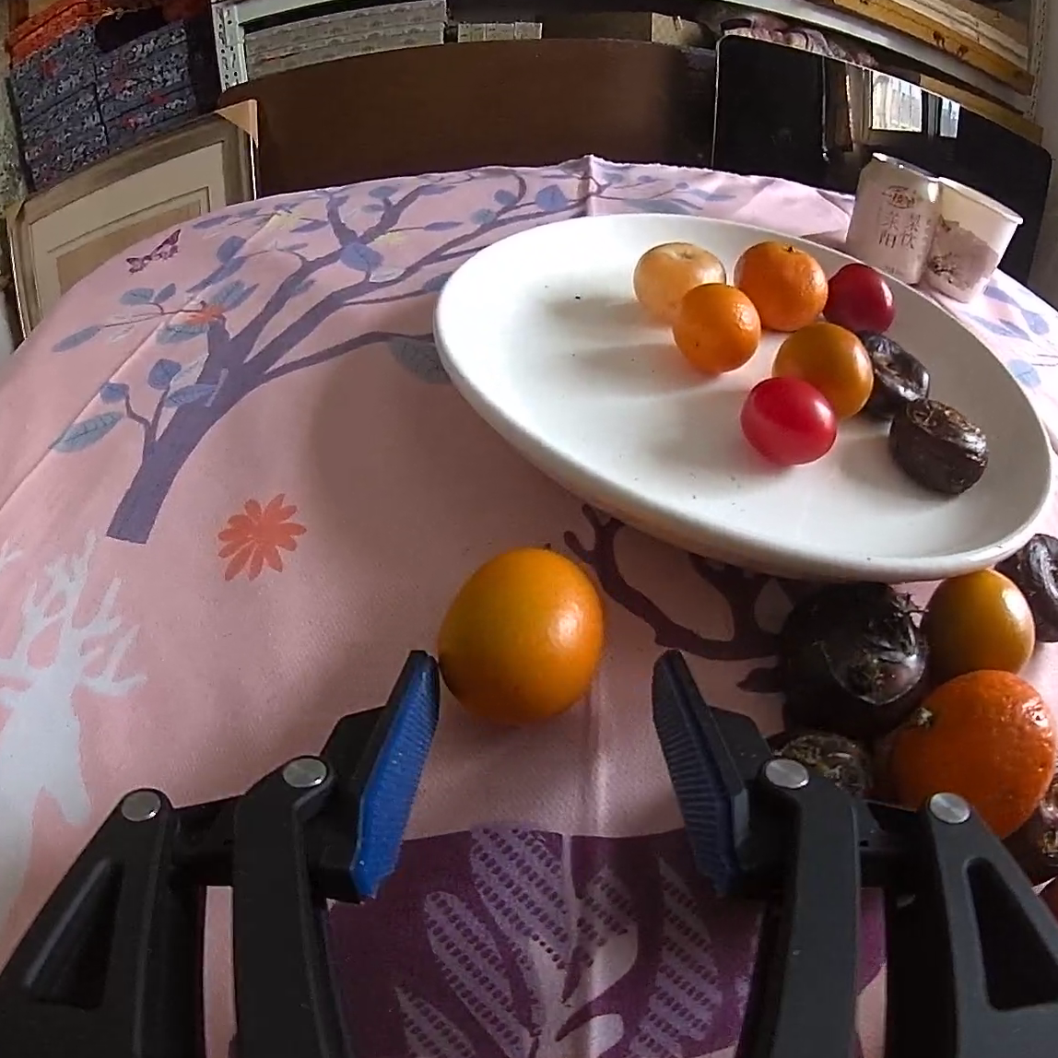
- the orange at (523, 628) aperture needed: 34 mm
- lens-to-paper cup at (973, 233) distance: 276 mm
- the orange at (523, 628) to the red fruit at (861, 300) dist: 233 mm
- the red fruit at (861, 300) camera depth: 227 mm
